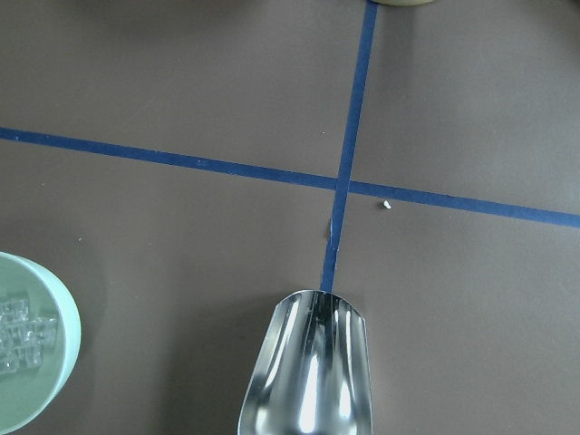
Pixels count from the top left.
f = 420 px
sensor-to-scoop at x=309, y=372 distance	31.7 cm
camera-to-pixel x=170, y=268 distance	35.7 cm
3D distance between pixel x=22, y=270 and the scoop at x=309, y=372	25.3 cm
